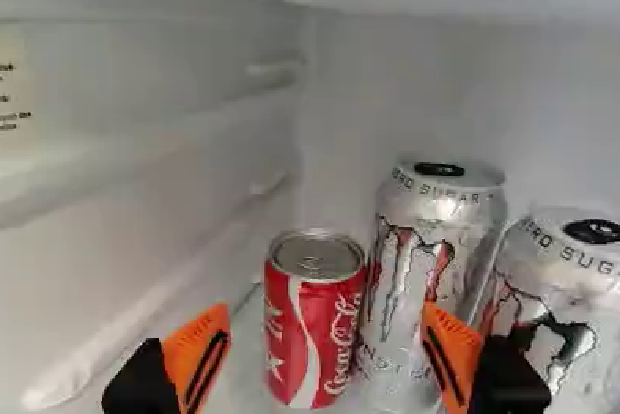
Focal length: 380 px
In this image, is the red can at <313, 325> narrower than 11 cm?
yes
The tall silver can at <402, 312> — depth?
Maybe 18.5 cm.
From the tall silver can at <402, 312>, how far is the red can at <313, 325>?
About 4.7 cm, straight-line.
